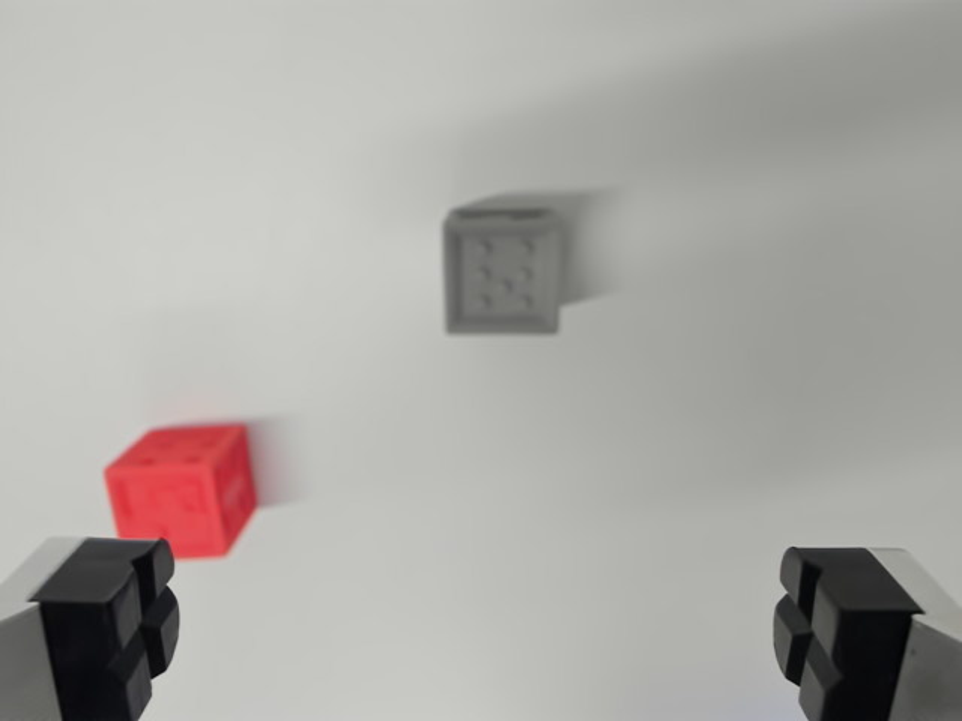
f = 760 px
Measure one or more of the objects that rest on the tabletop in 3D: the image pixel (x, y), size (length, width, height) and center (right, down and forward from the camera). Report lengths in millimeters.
1. gray cube: [504, 266]; [56, 55, 53]; [11, -47, 379] mm
2. red cube: [191, 488]; [59, 55, 52]; [-158, 69, 417] mm

